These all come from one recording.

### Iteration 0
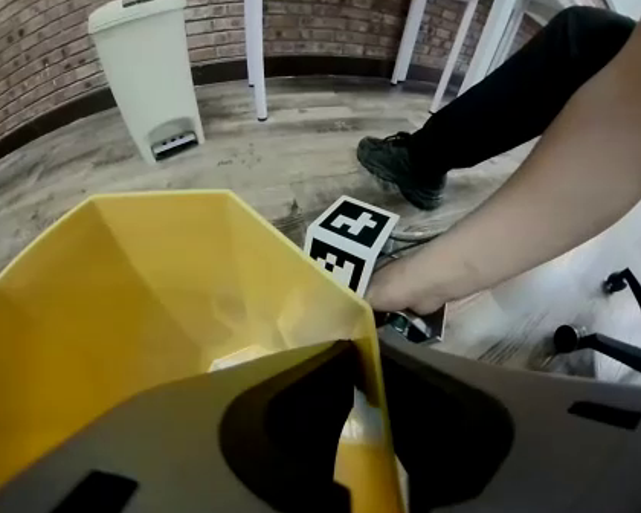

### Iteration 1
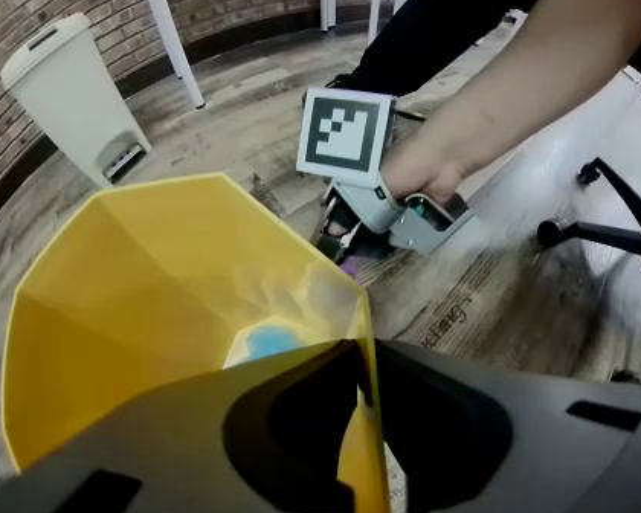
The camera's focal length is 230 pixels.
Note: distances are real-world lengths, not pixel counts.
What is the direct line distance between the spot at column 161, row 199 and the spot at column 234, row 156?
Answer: Approx. 43.2 centimetres
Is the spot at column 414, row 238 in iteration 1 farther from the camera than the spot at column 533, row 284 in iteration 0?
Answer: No
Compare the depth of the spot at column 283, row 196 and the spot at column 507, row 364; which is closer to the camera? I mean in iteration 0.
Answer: The spot at column 507, row 364
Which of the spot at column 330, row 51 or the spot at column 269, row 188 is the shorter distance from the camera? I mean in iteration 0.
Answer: The spot at column 269, row 188
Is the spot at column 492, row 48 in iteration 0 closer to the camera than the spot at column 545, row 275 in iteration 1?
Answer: No
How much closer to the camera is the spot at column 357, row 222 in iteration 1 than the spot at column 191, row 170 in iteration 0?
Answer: 34.4 centimetres
